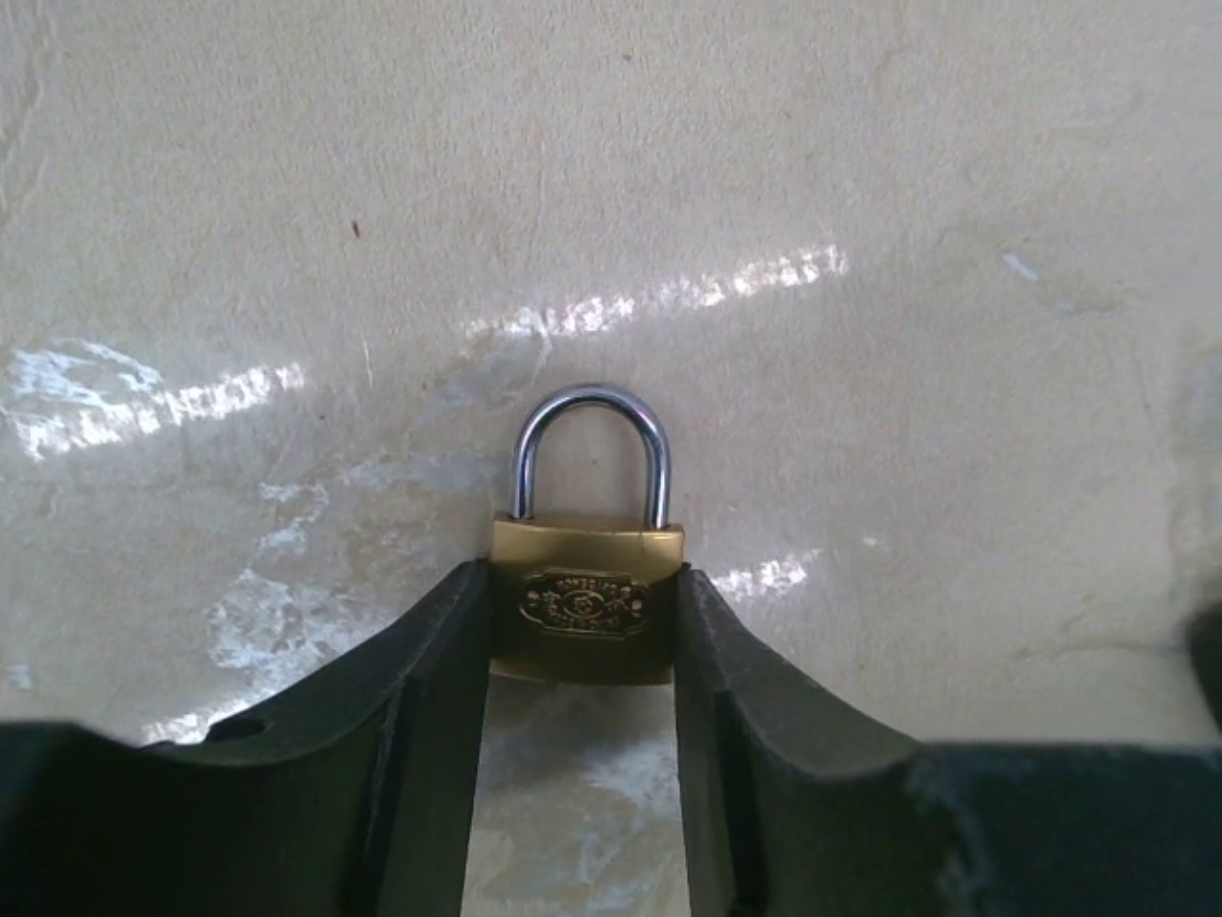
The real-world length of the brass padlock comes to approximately 5.8 centimeters.
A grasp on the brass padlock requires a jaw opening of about 3.6 centimeters.
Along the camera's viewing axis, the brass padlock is 14.2 centimeters out.
